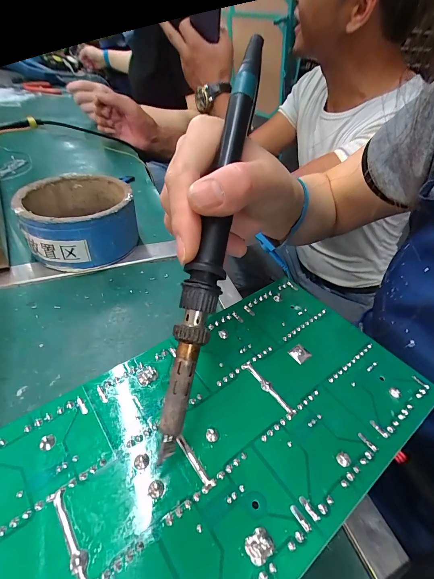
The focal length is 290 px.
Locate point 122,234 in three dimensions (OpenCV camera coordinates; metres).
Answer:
(-0.104, -0.061, 0.325)

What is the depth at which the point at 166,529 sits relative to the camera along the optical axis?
0.132 metres

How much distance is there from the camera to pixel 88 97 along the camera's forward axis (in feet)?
2.183

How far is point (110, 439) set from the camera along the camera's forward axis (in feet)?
0.520

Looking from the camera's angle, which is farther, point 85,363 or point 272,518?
point 85,363

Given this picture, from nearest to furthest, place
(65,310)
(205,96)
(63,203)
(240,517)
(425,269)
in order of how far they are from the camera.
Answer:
(240,517) < (425,269) < (65,310) < (63,203) < (205,96)

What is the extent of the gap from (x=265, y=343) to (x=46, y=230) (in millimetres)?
236

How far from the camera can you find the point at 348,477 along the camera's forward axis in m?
0.151

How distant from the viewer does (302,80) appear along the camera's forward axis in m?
0.709

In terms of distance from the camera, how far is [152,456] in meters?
0.153

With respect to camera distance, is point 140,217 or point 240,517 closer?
point 240,517

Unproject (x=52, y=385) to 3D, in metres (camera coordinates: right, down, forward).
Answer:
(-0.130, 0.077, 0.234)

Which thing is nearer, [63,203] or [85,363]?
[85,363]

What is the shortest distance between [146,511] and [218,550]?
0.036 metres

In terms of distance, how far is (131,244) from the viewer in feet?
1.126

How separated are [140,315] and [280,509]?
0.201m

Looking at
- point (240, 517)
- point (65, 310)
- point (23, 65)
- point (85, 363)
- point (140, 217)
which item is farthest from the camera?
point (23, 65)

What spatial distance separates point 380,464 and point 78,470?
0.155 metres

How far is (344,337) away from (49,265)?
302 millimetres

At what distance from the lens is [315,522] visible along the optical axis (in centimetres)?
13.7

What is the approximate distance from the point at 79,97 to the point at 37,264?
58.2 cm

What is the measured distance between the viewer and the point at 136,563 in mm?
123

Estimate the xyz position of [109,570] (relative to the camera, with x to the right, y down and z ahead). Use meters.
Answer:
(-0.044, 0.116, 0.121)
